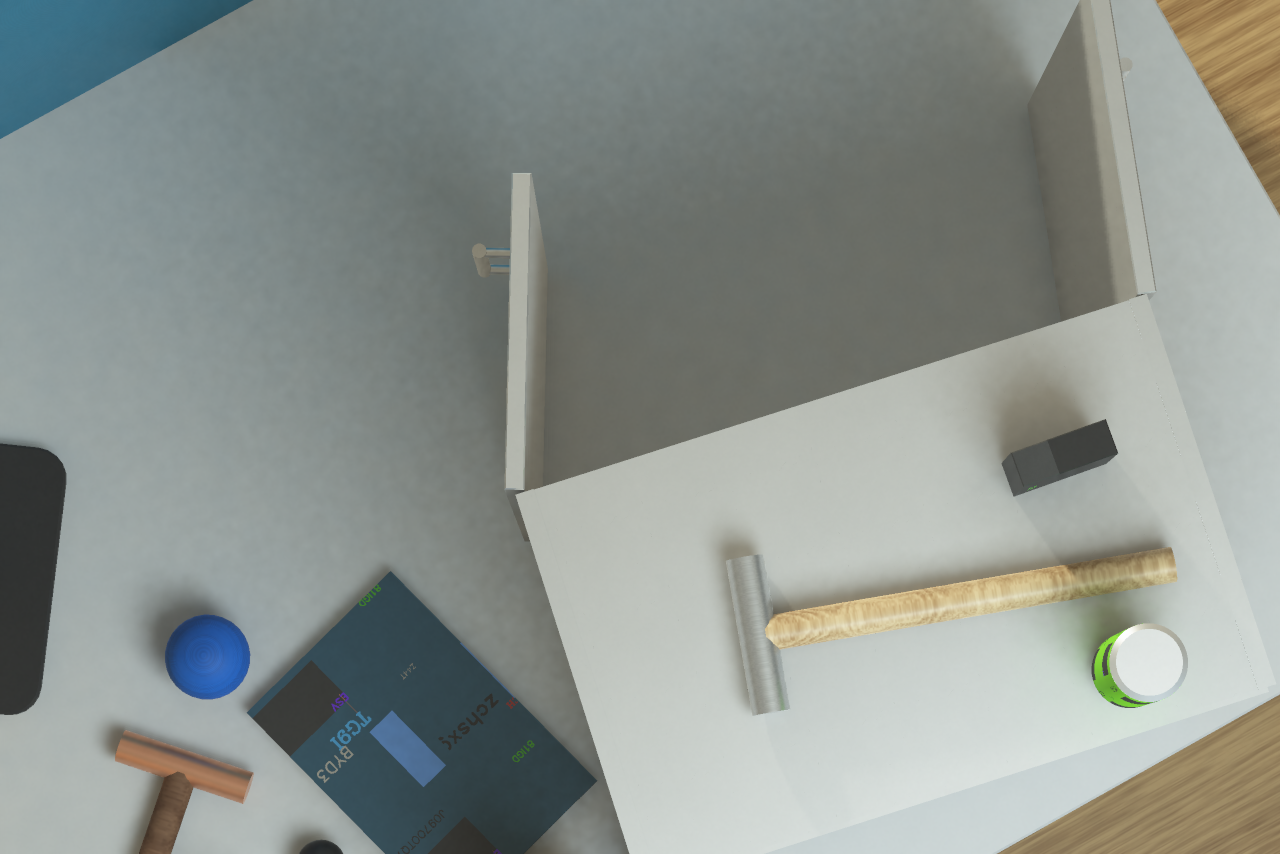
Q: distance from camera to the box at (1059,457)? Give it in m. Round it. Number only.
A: 3.1
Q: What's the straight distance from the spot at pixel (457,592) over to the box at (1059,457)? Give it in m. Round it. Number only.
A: 0.8
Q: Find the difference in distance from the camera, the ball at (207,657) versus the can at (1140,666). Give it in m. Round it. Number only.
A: 0.6
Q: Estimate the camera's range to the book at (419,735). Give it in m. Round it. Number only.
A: 3.7
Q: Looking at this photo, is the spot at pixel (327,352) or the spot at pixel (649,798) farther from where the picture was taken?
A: spot at pixel (327,352)
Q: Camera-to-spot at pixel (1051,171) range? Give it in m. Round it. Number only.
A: 3.7
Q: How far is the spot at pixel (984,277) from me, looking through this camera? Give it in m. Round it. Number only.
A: 3.8
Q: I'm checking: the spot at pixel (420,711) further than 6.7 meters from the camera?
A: no
